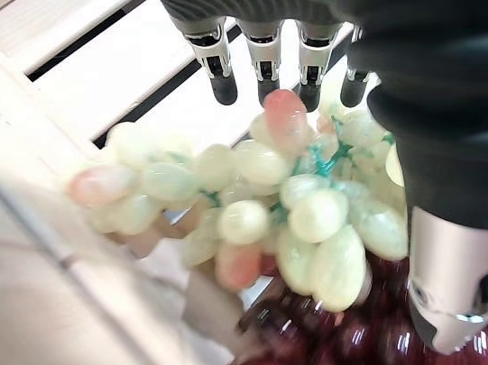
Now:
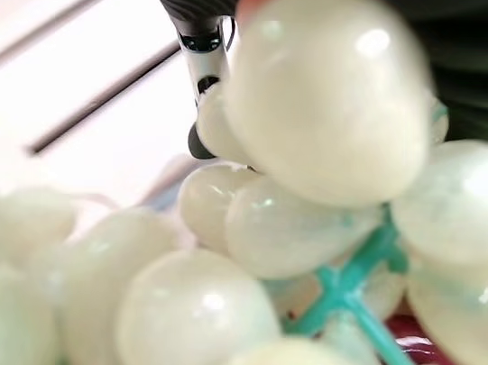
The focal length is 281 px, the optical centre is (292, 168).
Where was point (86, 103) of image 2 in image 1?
[125, 102]
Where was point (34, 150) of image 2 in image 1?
[94, 142]
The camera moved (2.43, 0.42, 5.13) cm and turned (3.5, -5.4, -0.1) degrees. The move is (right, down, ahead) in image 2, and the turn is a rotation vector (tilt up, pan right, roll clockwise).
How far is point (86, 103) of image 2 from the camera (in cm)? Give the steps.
In image 1: (125, 102)
Lens distortion: small
Corrected for the turn = (125, 102) rotated by (-3.5, 5.4, 0.1) degrees = (161, 122)
Disparity in x = 161 - 86 = 75 px
Pixels from centre = 161 - 292 = -131 px
Depth = (focal length × move right - pixels from centre × move ahead) / disparity = (281 × 2.43 - (-131) × 5.13) / 75 = (682.83 - (-672.03)) / 75 = 1354.86 / 75 = 18.1 cm
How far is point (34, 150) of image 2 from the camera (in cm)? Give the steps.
In image 1: (94, 142)
Lens distortion: small
Corrected for the turn = (94, 142) rotated by (-3.5, 5.4, 0.1) degrees = (132, 160)
Disparity in x = 132 - 34 = 98 px
Pixels from centre = 132 - 292 = -160 px
Depth = (focal length × move right - pixels from centre × move ahead) / disparity = (281 × 2.43 - (-160) × 5.13) / 98 = (682.83 - (-820.8)) / 98 = 1503.63 / 98 = 15.3 cm
